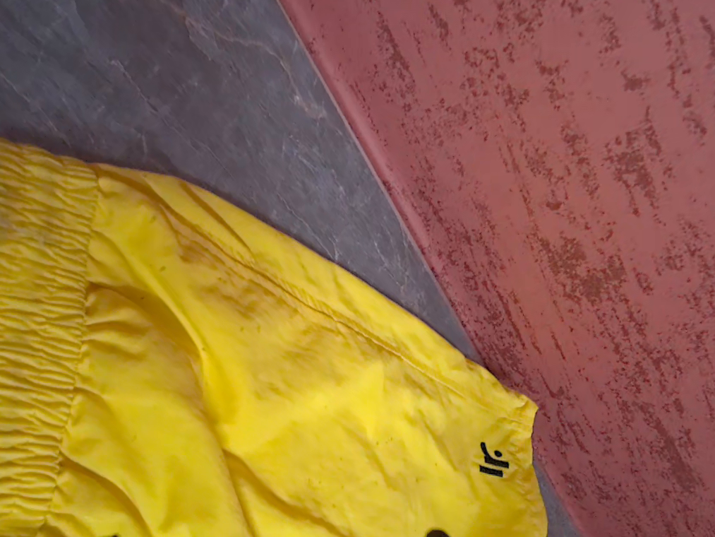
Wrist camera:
Q1. Tell me how far into the scene pixel (x=87, y=23) sits, measured from the camera.
a: 520 mm b: 242 mm
A1. b

Q2. I need to know which of pixel (x=38, y=427) and pixel (x=115, y=253) is farther from the camera.
a: pixel (x=115, y=253) b: pixel (x=38, y=427)
A2. a

Q3. Checking: how far is pixel (x=269, y=475) from my camera right now?
a: 149 mm b: 77 mm c: 286 mm d: 40 mm
A3. c

Q4. I want to know how far pixel (x=185, y=116) is from the camera.
a: 284 mm b: 196 mm c: 597 mm d: 412 mm
A4. a

